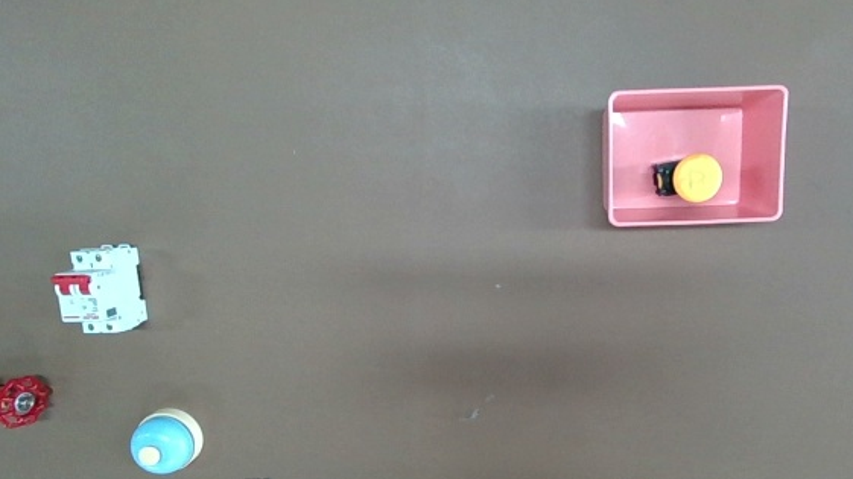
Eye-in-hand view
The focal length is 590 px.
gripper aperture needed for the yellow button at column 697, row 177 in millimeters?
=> 38 mm
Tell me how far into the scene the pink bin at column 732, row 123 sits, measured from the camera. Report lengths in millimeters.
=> 539 mm
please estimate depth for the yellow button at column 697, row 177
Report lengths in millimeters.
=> 470 mm
